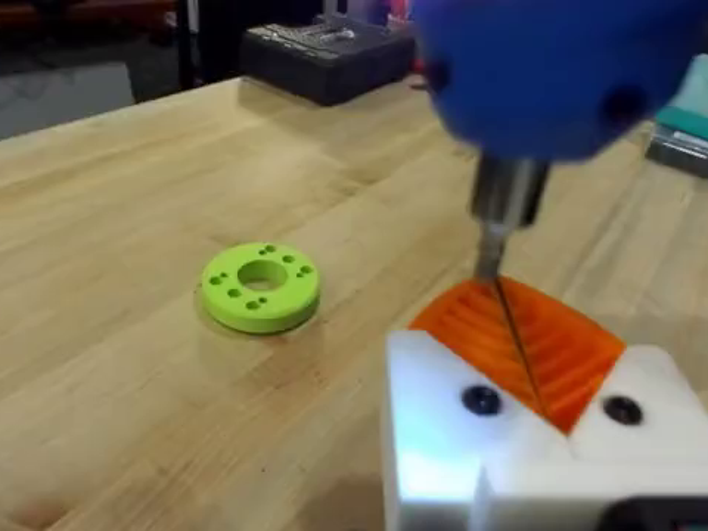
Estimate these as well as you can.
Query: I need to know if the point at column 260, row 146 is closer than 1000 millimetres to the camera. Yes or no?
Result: yes
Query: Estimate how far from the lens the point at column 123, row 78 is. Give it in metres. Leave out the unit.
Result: 1.482
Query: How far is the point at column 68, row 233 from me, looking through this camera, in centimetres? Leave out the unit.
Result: 45.0
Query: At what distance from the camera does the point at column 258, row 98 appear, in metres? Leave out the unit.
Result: 0.726
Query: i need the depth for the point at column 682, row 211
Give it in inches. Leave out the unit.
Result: 24.2
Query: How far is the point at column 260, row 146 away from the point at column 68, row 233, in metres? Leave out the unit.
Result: 0.238
